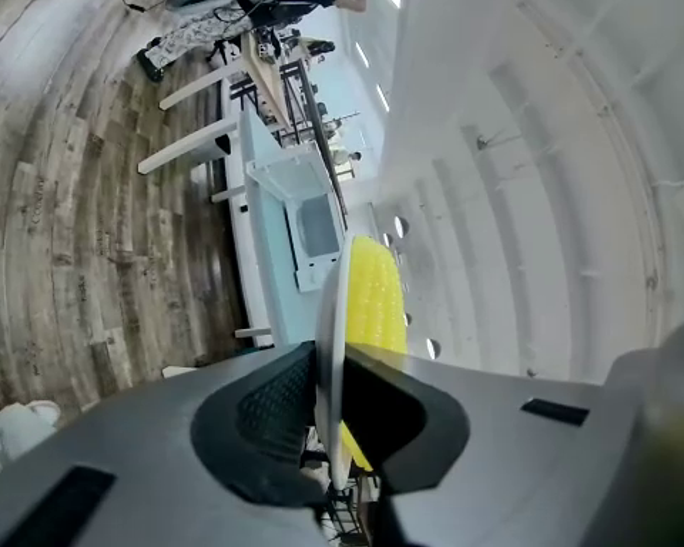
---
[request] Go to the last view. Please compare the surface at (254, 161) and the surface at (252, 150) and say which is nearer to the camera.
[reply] The surface at (254, 161)
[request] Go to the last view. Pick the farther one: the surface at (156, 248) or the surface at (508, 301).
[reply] The surface at (508, 301)
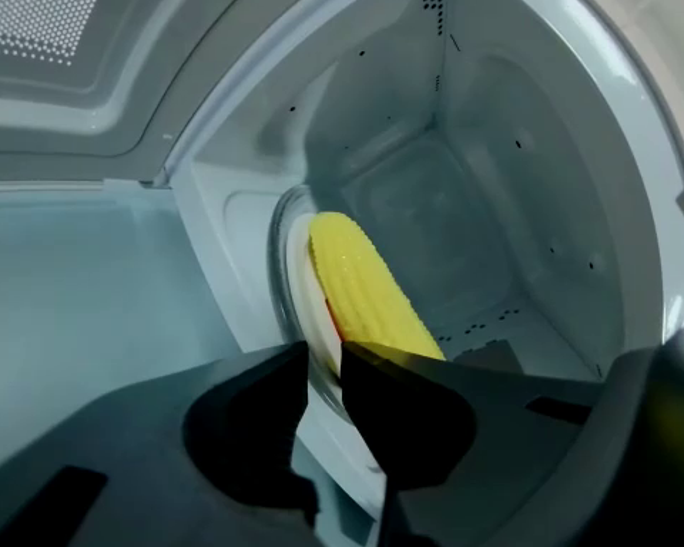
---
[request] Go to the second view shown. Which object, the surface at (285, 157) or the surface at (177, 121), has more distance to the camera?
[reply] The surface at (285, 157)
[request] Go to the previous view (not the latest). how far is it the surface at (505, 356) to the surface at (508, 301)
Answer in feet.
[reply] 4.3 feet
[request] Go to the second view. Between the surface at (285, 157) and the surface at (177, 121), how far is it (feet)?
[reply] 0.3 feet
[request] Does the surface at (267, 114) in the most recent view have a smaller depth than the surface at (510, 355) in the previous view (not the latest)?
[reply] Yes
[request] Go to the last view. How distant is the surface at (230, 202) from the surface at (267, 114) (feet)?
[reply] 0.2 feet
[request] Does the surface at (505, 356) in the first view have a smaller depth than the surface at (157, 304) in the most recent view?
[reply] No
